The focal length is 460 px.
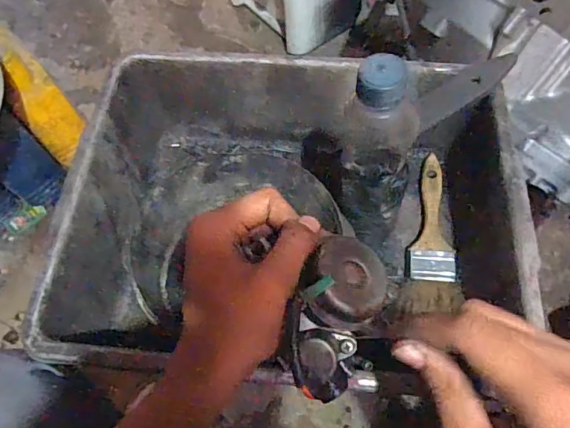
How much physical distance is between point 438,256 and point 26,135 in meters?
0.792

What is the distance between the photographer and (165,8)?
1.233 m

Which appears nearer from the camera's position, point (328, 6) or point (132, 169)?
point (132, 169)

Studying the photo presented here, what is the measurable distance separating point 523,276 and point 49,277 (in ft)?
1.200

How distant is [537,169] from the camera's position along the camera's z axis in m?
0.569

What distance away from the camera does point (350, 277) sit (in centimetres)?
26.2

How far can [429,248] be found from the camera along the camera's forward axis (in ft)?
1.546

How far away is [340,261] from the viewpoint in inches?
10.40

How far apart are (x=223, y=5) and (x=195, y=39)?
0.134 metres

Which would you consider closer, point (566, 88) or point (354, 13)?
point (566, 88)

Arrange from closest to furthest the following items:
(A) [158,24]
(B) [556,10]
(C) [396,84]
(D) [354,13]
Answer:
(C) [396,84] < (B) [556,10] < (D) [354,13] < (A) [158,24]

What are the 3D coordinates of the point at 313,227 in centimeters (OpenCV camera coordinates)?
(1.7, 0.8, 27.3)

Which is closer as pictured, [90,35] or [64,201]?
[64,201]

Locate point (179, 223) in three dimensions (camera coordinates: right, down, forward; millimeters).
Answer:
(-105, 10, 454)

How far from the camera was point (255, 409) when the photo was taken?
0.747 m

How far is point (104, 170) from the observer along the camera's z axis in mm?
427

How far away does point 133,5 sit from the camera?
1238mm

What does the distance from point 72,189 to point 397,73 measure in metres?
0.279

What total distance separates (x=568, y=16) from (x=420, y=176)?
74.7cm

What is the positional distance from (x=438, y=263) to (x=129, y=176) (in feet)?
1.081

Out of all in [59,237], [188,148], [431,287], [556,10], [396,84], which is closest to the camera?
[396,84]

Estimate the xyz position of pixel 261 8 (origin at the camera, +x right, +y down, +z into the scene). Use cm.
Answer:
(-6.1, -52.8, 116.9)

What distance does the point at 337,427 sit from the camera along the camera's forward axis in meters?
0.740
